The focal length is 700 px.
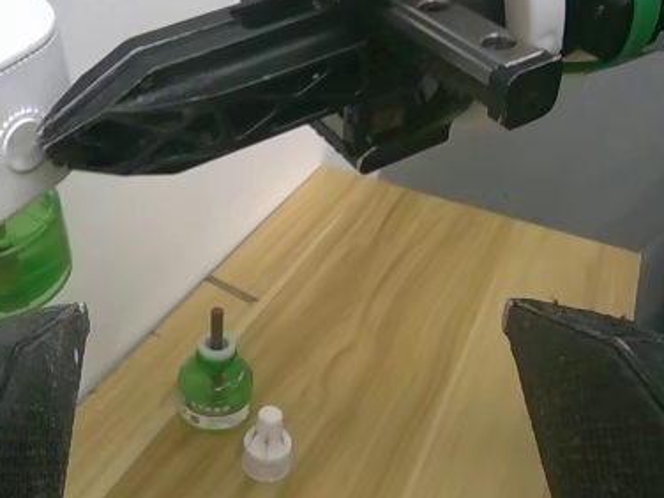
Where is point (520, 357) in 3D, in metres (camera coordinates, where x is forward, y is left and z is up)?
(0.108, -0.027, -0.016)

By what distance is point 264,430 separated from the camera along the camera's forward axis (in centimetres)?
36.5

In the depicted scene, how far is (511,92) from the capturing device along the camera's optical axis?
138mm

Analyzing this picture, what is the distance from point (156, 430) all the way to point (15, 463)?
343 millimetres

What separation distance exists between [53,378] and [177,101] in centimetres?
8.1

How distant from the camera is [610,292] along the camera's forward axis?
568 millimetres

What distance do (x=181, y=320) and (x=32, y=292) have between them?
289 millimetres

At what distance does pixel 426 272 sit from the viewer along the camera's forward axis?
560 mm

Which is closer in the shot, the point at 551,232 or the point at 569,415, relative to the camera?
the point at 569,415

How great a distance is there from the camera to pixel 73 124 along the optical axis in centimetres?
15.0

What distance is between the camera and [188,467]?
14.74 inches

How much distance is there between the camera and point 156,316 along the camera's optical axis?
46.4 cm

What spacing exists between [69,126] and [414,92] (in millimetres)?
83

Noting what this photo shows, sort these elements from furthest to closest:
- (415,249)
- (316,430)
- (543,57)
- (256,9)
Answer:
(415,249), (316,430), (256,9), (543,57)

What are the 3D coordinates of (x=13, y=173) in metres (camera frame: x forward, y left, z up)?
(0.153, 0.073, 0.017)

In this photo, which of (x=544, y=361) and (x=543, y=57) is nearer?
(x=544, y=361)

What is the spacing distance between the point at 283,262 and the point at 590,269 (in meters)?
0.250

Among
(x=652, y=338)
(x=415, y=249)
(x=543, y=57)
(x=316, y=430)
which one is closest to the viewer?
(x=652, y=338)

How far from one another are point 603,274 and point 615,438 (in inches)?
21.39

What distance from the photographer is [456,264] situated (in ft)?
1.889

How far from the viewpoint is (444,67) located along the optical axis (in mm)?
149

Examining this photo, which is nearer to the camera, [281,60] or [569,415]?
[569,415]

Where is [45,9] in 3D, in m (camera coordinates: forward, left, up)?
(0.157, 0.066, 0.056)
